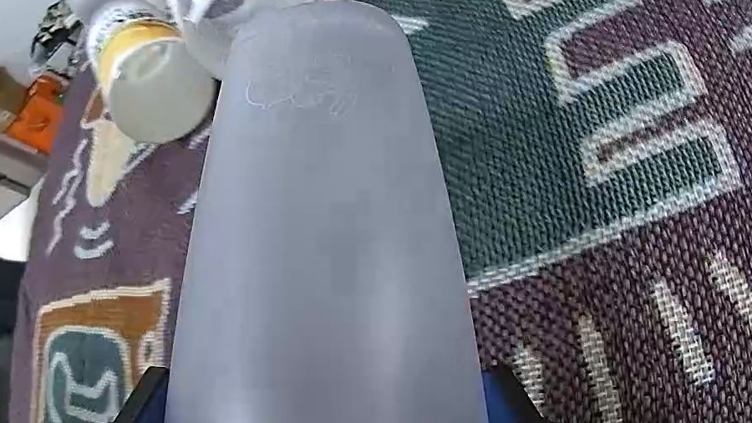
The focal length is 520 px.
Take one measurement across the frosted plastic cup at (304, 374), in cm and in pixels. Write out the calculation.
Actual span ≈ 6.1 cm
Edge pixels: (167, 398), (475, 346)
Span in the image = √((475 - 167)² + (398 - 346)²) = 312 px
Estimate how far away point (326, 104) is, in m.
0.118
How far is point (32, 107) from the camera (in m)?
2.258
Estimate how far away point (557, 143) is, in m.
0.157
